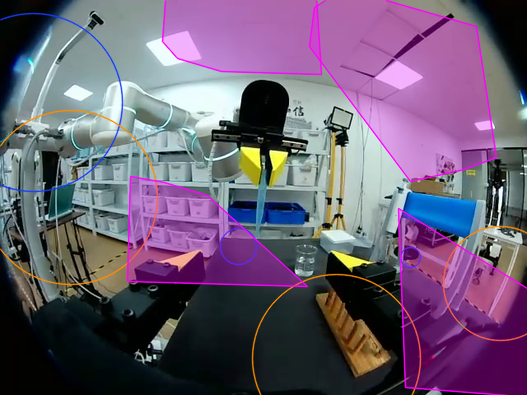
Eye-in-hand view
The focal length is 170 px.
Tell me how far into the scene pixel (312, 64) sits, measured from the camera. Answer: Close to 1.84 m.
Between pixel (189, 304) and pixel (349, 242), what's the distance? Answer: approx 0.57 m
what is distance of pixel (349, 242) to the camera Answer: Maybe 0.59 m.
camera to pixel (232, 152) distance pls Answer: Approximately 0.40 m.
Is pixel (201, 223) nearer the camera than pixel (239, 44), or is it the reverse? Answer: Pixel (239, 44), it seems.
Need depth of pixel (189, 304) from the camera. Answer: Depth: 0.30 m.
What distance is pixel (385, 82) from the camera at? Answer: 1.81 m.
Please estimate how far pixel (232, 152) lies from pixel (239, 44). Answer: Around 2.02 m, point to point.
